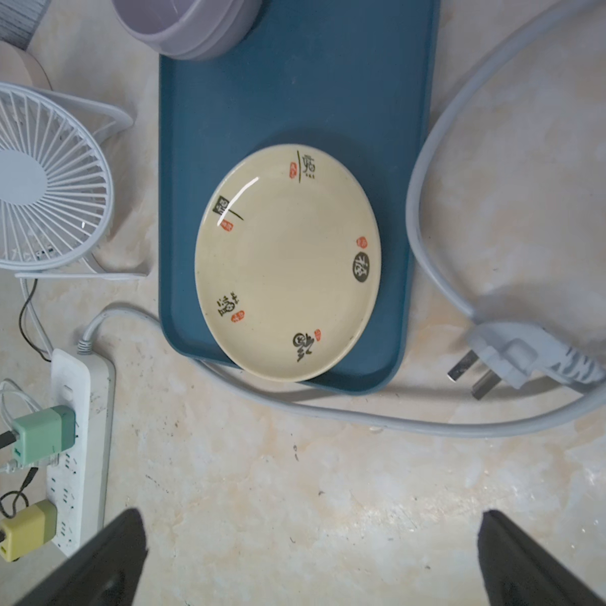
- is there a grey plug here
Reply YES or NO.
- YES
